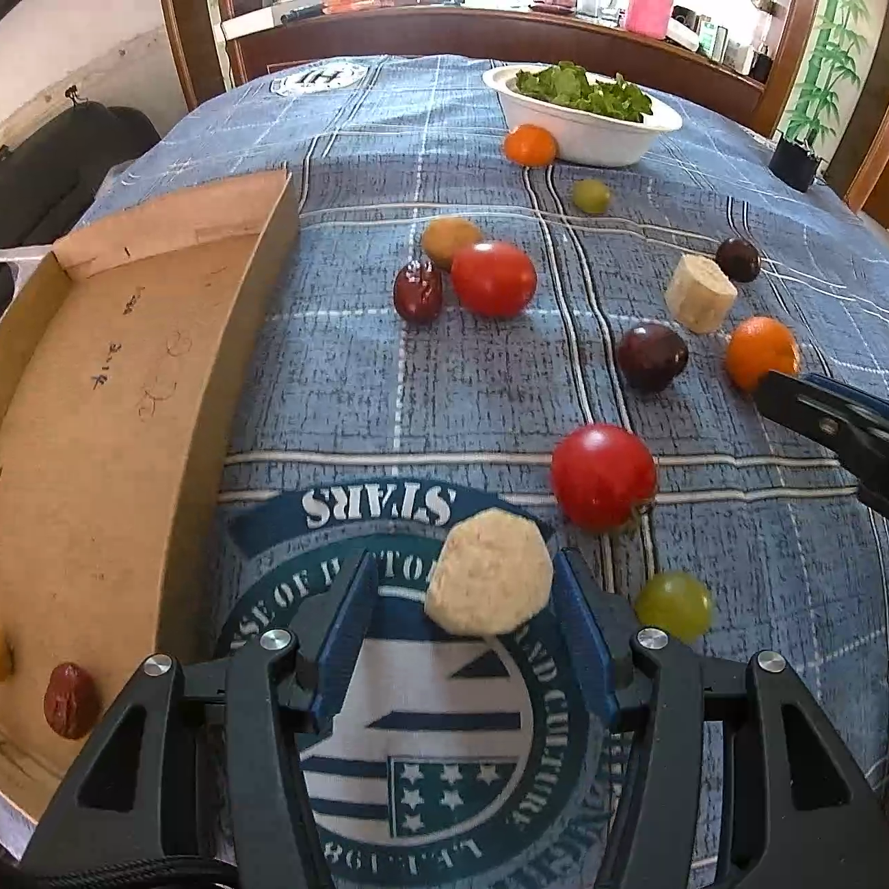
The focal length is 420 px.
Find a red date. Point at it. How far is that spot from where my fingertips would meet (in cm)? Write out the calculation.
Where the fingertips would meet: at (462, 558), depth ≈ 13.1 cm
Red date: at (417, 288), depth ≈ 15.7 cm
Forward = object depth - fingertip depth = 15.7 - 13.1 = 2.6 cm
Right of the fingertips ≈ -1.8 cm
Down from the fingertips ≈ -9.7 cm
Total distance = sqrt(forward^2 + right^2 + down^2) = sqrt(2.6^2 + (-1.8)^2 + (-9.7)^2) = 10.2 cm
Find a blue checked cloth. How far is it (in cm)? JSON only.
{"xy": [467, 399], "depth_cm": 15.2}
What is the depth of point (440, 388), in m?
0.154
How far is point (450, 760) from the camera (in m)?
0.098
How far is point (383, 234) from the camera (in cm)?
19.7
